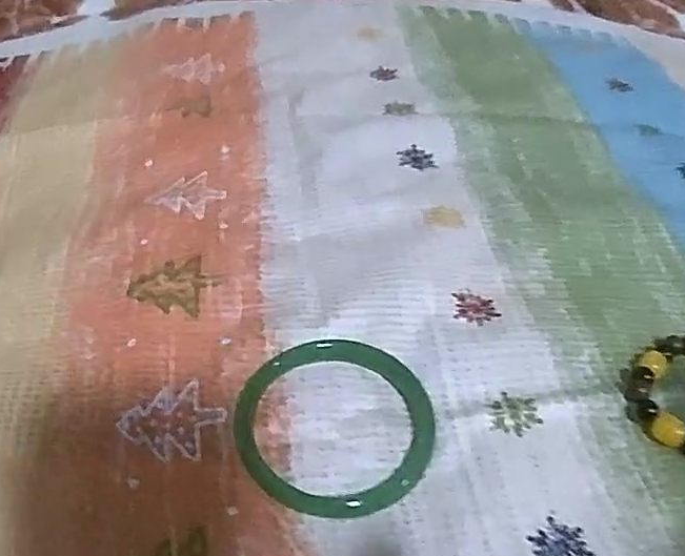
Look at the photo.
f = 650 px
Is it the point at (680,501) or the point at (284,217) that's closer to the camera? Return JSON.
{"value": "point at (680,501)"}
Is the point at (293,343) less than 14 centimetres away from where the picture was taken? Return JSON.
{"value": false}
Which of these two is further from the camera: the point at (133,350), the point at (429,214)? Return JSON.
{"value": "point at (429,214)"}
Compute the depth of the point at (156,71) in camera coordinates. In centimetres, please. Return JSON.
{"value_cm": 44.0}
Find the distance between the point at (256,382) and the camera. In centimetres, please. Return JSON.
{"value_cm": 24.8}
